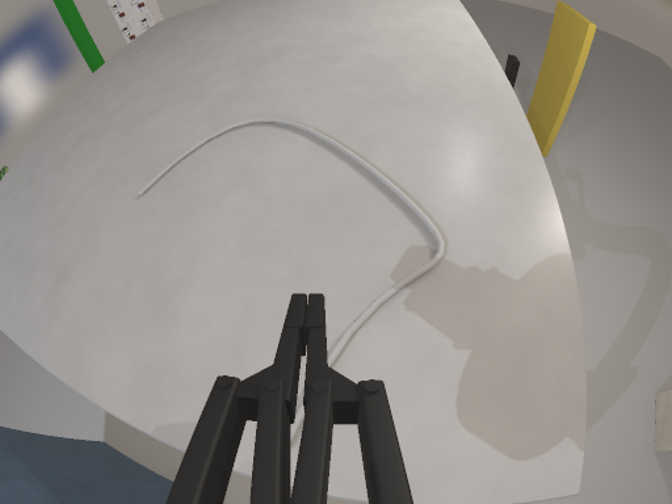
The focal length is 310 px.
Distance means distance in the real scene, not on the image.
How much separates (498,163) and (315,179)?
0.158 metres

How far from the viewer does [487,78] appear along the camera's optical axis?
0.309 meters

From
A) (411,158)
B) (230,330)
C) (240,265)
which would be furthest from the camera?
(411,158)

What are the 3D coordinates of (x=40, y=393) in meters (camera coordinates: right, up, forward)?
(-1.426, -0.680, 0.881)

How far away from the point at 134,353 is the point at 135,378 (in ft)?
0.063

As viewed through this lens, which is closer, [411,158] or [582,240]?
[411,158]

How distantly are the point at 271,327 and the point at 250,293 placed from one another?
0.096 feet

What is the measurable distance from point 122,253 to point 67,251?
0.104 metres

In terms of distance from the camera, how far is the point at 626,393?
652 millimetres

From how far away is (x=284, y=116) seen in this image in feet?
0.984

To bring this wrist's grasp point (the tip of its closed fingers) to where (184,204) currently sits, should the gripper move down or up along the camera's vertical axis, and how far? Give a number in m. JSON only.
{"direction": "up", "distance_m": 0.068}

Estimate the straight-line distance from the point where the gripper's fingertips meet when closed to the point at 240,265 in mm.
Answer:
101

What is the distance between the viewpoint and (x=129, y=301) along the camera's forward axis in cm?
20.9

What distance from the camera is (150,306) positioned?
0.204m

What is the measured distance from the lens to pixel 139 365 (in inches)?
7.10

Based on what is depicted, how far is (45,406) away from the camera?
84.8cm

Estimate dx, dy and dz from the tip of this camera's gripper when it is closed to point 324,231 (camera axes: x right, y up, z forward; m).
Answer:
(0.004, 0.039, 0.089)

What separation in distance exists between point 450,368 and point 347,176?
0.162m

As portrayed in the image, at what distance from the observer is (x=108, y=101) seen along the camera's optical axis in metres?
0.449

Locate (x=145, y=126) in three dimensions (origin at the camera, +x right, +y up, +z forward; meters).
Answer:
(-0.266, 0.174, 0.348)

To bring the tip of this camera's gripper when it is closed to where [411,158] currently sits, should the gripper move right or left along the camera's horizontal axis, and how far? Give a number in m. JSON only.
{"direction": "right", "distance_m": 0.075}

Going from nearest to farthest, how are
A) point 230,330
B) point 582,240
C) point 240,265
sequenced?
point 230,330
point 240,265
point 582,240

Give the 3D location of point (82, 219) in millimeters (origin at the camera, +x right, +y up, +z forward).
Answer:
(-294, 37, 271)

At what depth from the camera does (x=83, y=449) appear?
61.1 centimetres

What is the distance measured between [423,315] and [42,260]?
16.23 inches
